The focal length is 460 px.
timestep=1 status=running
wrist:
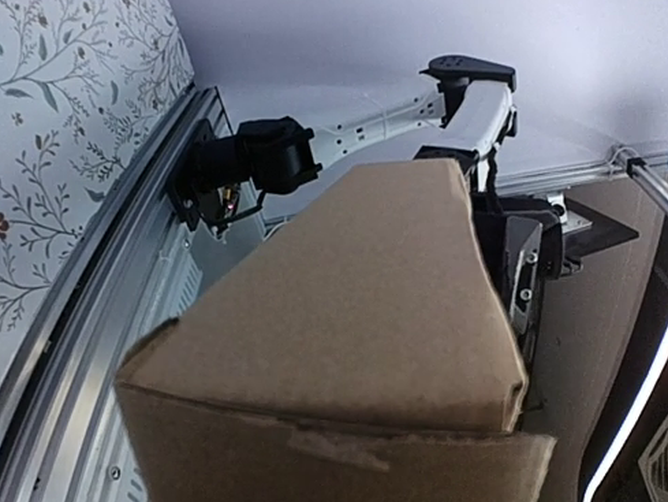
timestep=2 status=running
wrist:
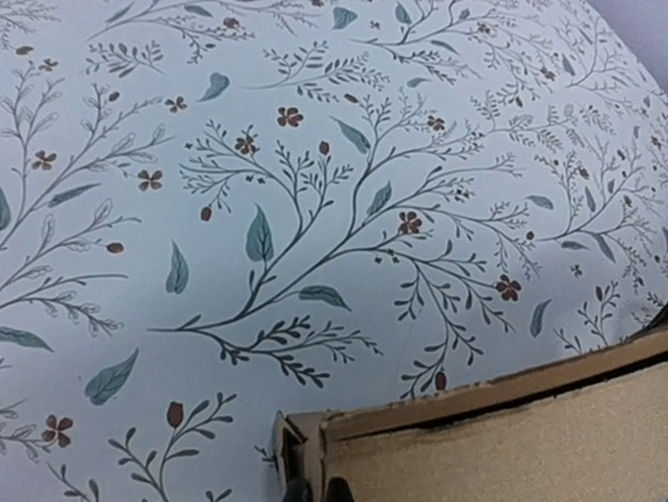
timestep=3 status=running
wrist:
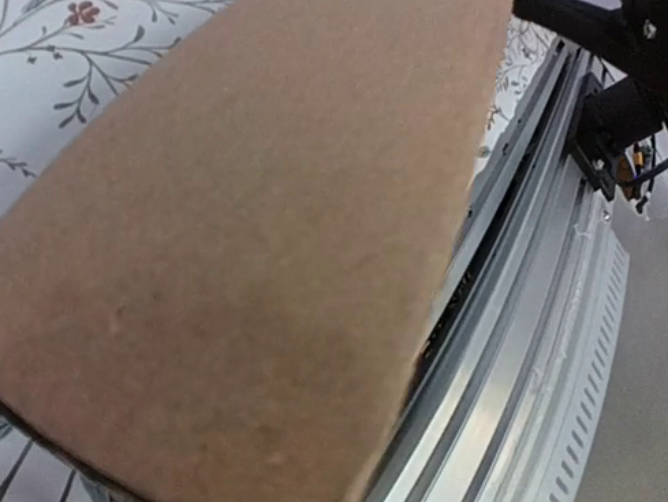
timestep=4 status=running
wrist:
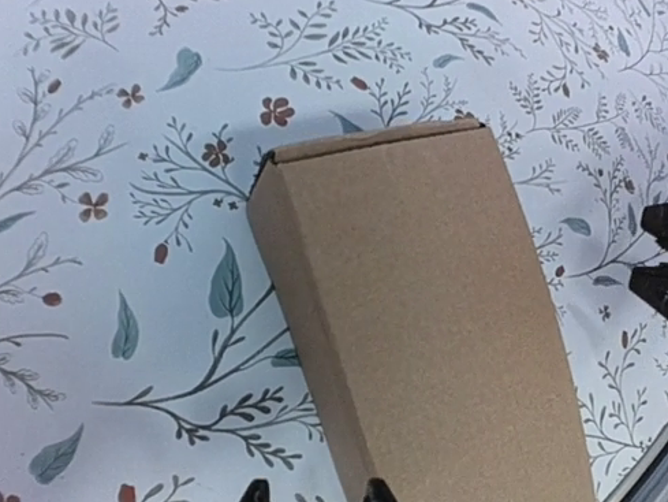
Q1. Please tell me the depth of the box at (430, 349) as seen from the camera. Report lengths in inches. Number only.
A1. 5.9

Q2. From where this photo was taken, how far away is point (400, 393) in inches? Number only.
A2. 5.6

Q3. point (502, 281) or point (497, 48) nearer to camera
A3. point (502, 281)

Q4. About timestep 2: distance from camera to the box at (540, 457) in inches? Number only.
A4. 4.6

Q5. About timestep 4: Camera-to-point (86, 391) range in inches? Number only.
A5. 6.3

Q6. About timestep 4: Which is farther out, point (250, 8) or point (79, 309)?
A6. point (250, 8)

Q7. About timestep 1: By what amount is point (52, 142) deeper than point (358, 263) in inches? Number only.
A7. 8.2

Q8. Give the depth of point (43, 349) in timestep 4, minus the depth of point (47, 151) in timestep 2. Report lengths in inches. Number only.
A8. -2.4

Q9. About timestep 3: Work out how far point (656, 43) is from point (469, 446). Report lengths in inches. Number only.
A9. 7.2

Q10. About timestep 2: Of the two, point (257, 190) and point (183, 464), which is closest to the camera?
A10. point (183, 464)

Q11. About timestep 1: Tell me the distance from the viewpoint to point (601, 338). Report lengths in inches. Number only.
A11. 134.2

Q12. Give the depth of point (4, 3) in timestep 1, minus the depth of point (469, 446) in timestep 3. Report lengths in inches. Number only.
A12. 1.9

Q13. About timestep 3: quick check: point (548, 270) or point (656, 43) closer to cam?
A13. point (656, 43)

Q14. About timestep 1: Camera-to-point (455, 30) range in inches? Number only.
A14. 26.1

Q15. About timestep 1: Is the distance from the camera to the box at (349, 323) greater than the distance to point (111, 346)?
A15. no

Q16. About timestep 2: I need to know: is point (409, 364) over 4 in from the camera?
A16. yes

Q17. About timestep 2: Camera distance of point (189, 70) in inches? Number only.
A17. 10.5

